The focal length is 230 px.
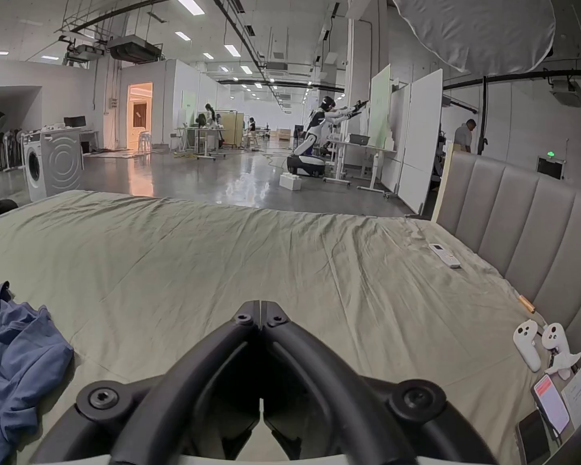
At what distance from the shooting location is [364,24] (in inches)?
161.24

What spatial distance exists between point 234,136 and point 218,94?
1.63 m

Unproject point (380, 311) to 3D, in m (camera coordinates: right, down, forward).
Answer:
(0.190, 0.168, 0.447)

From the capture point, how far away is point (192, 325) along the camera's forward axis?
35.6cm

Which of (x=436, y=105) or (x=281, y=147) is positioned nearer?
(x=436, y=105)

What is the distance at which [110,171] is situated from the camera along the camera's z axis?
348.9 centimetres

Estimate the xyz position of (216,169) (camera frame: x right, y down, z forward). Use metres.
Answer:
(-1.422, -1.210, 4.150)

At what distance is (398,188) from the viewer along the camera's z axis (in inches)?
127.76

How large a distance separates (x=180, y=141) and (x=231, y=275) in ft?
22.25

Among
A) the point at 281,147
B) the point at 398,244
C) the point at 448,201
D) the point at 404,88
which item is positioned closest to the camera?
the point at 398,244

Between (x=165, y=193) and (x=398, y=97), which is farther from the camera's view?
(x=398, y=97)

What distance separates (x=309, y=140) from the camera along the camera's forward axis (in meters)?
3.94

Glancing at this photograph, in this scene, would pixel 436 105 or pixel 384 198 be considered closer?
pixel 436 105

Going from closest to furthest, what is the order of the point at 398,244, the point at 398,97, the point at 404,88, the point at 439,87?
the point at 398,244 < the point at 439,87 < the point at 404,88 < the point at 398,97

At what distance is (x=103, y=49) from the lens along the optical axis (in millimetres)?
3756

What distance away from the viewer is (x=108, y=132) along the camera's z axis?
5105 mm

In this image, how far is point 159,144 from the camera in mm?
5920

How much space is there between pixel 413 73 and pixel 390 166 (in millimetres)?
4349

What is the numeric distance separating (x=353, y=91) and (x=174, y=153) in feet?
16.37

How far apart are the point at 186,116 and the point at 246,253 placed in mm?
7578

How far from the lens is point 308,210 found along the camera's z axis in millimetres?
2478

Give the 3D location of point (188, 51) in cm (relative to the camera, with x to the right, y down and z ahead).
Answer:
(-328.7, -603.9, 547.7)

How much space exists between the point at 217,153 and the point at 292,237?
575.1cm
